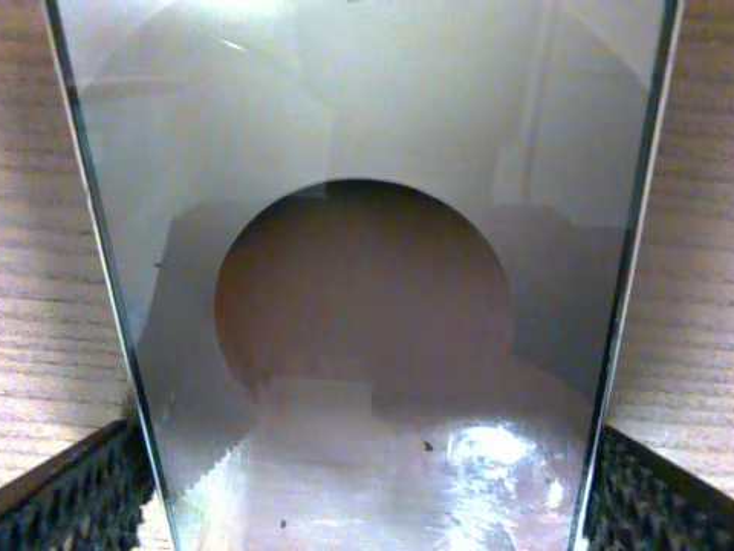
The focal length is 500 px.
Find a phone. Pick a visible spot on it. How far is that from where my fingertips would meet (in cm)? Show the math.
Where the fingertips would meet: at (370, 452), depth ≈ 9.5 cm
Phone: at (366, 161), depth ≈ 7.1 cm
Ahead = object depth - fingertip depth = 7.1 - 9.5 = -2.4 cm
Right of the fingertips ≈ 0.0 cm
Down from the fingertips ≈ -5.0 cm
Straight-line distance = sqrt(ahead^2 + right^2 + down^2) = sqrt((-2.4)^2 + 0.0^2 + (-5.0)^2) = 5.5 cm
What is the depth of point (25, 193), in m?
0.08
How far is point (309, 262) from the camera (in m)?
0.08
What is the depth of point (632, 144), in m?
0.07
